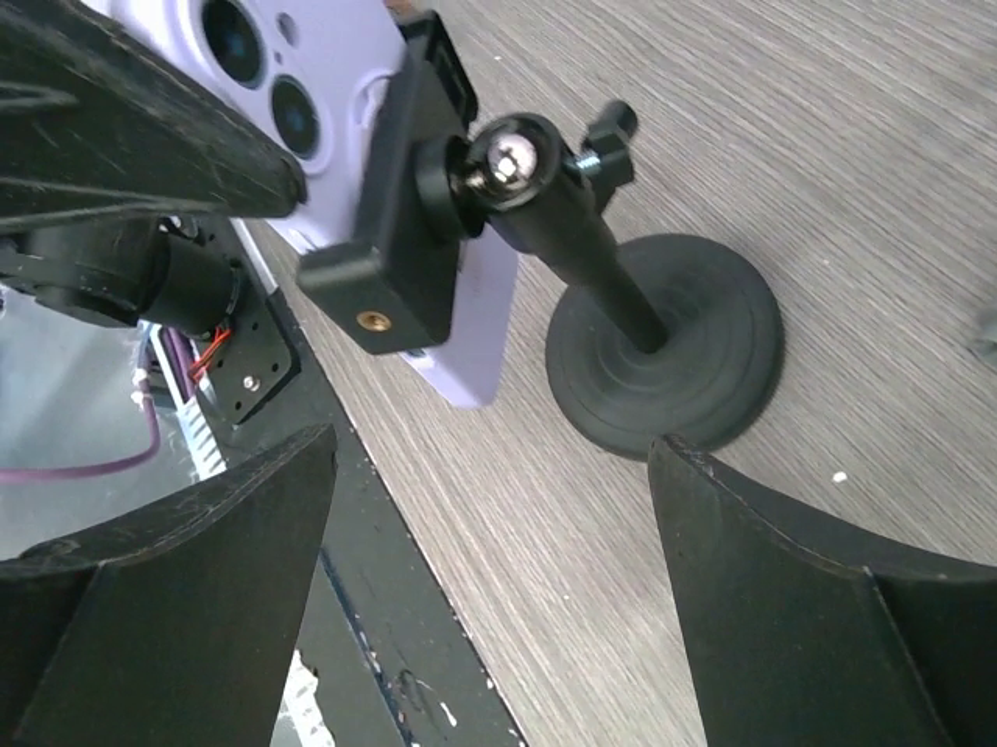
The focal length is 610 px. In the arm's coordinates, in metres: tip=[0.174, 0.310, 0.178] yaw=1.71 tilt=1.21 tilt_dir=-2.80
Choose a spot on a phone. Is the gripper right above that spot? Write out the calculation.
Phone: at (480, 333)
Going straight down, the gripper lands at: (652, 496)
Gap right in the image ~ -0.018 m
Gap up in the image ~ 0.041 m
Image right, in the arm's axes = (cos(yaw), sin(yaw)) = (cos(1.71), sin(1.71)) = (-0.139, 0.990)
Image up, in the arm's axes = (-sin(yaw), cos(yaw)) = (-0.990, -0.139)
Move = gap right * image right + gap up * image up = -0.018 * (-0.139, 0.990) + 0.041 * (-0.990, -0.139) = (-0.038, -0.024) m
Target = tip + move = (0.174, 0.310) + (-0.038, -0.024) = (0.136, 0.286) m
Distance to move = sqrt((-0.038)**2 + (-0.024)**2) = 0.045 m
Lined up (within 0.02 m)? 0.045 >= 0.02, so no
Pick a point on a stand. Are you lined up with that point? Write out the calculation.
Stand: at (662, 366)
Going straight down, the gripper lands at: (652, 496)
Gap right in the image ~ 0.013 m
Gap up in the image ~ 0.058 m
Image right, in the arm's axes = (cos(yaw), sin(yaw)) = (cos(1.71), sin(1.71)) = (-0.139, 0.990)
Image up, in the arm's axes = (-sin(yaw), cos(yaw)) = (-0.990, -0.139)
Move = gap right * image right + gap up * image up = 0.013 * (-0.139, 0.990) + 0.058 * (-0.990, -0.139) = (-0.059, 0.005) m
Target = tip + move = (0.174, 0.310) + (-0.059, 0.005) = (0.115, 0.315) m
Distance to move = sqrt((-0.059)**2 + 0.005**2) = 0.059 m
Lined up (within 0.02 m)? 0.059 >= 0.02, so no
